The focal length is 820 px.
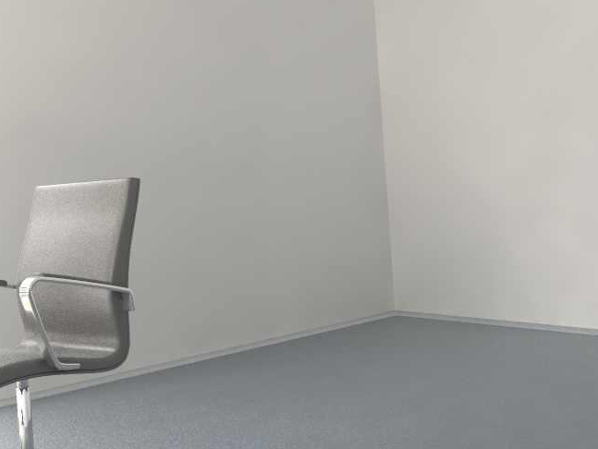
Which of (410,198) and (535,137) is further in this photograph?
(410,198)

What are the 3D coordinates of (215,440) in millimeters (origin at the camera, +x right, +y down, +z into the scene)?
(-329, 851, 3253)

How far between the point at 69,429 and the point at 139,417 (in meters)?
0.30

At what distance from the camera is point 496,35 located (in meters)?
5.14

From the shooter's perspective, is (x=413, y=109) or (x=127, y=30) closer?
(x=127, y=30)

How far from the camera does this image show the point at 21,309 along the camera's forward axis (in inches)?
111

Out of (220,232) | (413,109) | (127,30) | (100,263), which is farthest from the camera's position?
(413,109)

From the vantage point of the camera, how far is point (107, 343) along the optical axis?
260cm

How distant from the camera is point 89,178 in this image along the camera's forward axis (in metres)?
4.34

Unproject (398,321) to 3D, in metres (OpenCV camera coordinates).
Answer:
(0.68, 0.66, 5.68)

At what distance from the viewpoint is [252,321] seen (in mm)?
5081

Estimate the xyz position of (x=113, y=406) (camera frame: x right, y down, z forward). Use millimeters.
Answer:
(-879, 858, 3876)

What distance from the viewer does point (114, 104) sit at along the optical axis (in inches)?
175

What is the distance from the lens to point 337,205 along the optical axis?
559 cm

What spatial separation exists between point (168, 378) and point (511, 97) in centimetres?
267

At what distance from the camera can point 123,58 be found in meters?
4.48

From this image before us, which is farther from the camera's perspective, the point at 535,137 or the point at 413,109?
the point at 413,109

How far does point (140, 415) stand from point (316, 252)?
2.06 metres

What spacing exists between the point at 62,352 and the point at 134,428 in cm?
96

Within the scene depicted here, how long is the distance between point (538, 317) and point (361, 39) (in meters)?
2.24

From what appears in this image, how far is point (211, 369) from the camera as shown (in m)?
4.54

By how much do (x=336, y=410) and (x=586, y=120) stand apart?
2.36 metres

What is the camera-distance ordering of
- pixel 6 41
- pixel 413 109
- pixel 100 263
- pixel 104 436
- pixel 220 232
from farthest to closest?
pixel 413 109 > pixel 220 232 > pixel 6 41 > pixel 104 436 > pixel 100 263
